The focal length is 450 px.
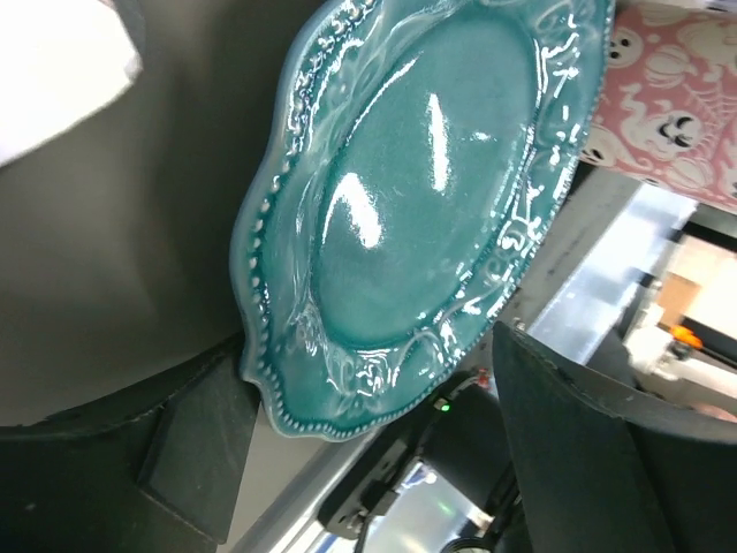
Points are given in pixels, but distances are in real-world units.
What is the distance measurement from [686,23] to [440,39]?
15.2 centimetres

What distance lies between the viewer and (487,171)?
0.649ft

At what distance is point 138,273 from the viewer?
109 millimetres

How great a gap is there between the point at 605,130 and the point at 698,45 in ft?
0.165

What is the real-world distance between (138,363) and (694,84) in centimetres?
25.1

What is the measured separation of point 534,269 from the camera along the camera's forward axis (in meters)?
0.334

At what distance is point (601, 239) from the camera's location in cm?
45.2

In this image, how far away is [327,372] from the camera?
0.158 meters

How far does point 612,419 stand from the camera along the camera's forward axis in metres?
0.072

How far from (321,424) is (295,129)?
0.106 metres

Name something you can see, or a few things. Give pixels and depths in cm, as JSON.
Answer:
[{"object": "teal scalloped plate", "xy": [426, 196], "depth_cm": 17.4}, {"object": "pink mug", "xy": [674, 104], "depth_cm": 20.8}]

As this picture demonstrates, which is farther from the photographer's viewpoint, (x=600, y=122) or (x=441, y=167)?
(x=600, y=122)

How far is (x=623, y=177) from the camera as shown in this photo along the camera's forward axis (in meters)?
0.408

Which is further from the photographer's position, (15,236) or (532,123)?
(532,123)

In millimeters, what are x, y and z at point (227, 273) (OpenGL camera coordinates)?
(-42, 1, -130)

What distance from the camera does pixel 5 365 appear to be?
96 mm

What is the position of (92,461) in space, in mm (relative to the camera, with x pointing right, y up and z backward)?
(-39, -26, -62)

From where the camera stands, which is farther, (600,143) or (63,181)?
(600,143)
